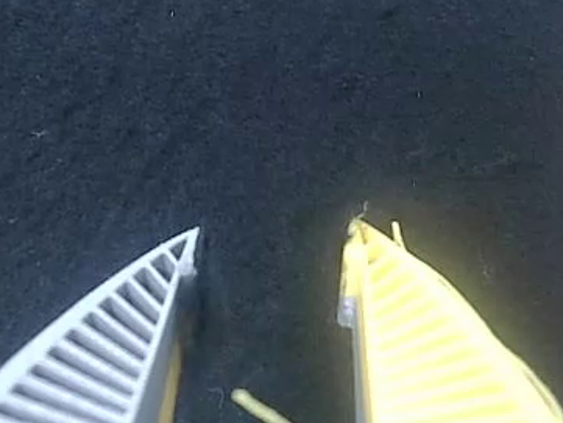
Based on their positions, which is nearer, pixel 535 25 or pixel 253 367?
pixel 253 367

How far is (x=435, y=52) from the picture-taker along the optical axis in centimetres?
21.9

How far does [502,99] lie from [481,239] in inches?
1.97

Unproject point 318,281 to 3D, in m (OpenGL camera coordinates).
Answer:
(0.009, -0.017, -0.177)

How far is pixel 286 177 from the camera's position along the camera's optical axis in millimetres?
191

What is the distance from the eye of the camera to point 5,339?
0.165 meters

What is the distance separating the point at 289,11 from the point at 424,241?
0.091 metres

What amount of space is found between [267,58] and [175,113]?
3.5 centimetres

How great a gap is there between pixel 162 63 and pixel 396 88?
2.80 inches

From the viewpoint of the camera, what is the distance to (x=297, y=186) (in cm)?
19.0

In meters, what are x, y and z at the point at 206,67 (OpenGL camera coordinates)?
(-0.023, 0.043, -0.211)

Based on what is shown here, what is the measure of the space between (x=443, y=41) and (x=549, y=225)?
2.77 inches

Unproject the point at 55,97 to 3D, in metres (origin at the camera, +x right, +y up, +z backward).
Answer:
(-0.065, 0.033, -0.202)

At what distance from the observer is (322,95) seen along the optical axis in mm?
207

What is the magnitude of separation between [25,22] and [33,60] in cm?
1.7

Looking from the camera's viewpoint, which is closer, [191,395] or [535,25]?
[191,395]

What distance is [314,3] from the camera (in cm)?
22.8

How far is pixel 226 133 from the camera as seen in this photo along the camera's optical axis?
0.651ft

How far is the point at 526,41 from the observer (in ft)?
0.732

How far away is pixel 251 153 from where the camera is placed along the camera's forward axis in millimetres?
195
